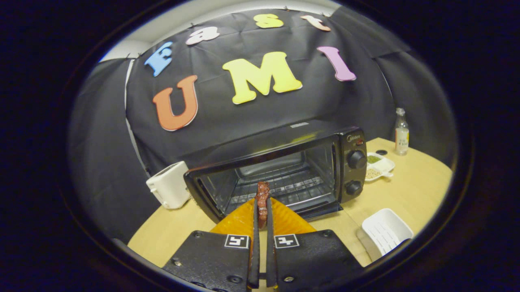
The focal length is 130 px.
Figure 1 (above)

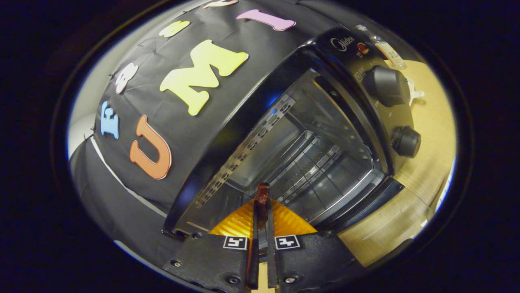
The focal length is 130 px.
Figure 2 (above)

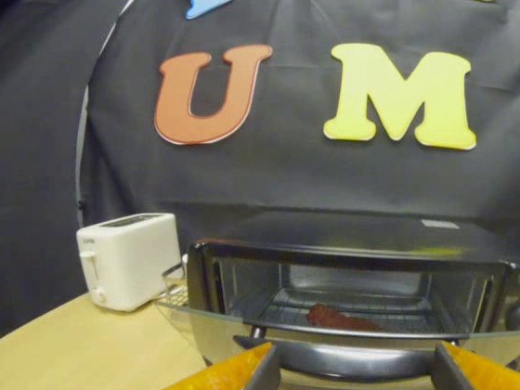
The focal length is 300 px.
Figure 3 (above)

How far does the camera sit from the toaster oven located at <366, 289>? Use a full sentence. The toaster oven located at <366, 289> sits 42.5 cm from the camera.
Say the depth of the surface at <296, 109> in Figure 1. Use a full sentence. The distance between the lens and the surface at <296, 109> in Figure 1 is 56.4 cm.
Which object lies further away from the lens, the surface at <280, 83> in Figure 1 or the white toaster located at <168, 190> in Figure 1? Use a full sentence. Of the surface at <280, 83> in Figure 1 and the white toaster located at <168, 190> in Figure 1, the one farther from the camera is the surface at <280, 83> in Figure 1.
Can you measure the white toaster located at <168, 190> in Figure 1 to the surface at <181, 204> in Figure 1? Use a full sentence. The vector from the white toaster located at <168, 190> in Figure 1 to the surface at <181, 204> in Figure 1 has a length of 8.6 cm.
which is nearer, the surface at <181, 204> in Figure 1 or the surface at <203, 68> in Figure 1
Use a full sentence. Of the surface at <181, 204> in Figure 1 and the surface at <203, 68> in Figure 1, the shallower in depth is the surface at <181, 204> in Figure 1.
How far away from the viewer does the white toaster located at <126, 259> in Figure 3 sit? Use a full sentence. Looking through the camera, the white toaster located at <126, 259> in Figure 3 is about 48.4 cm away.
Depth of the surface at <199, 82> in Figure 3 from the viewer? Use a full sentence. The distance between the lens and the surface at <199, 82> in Figure 3 is 72.7 cm.
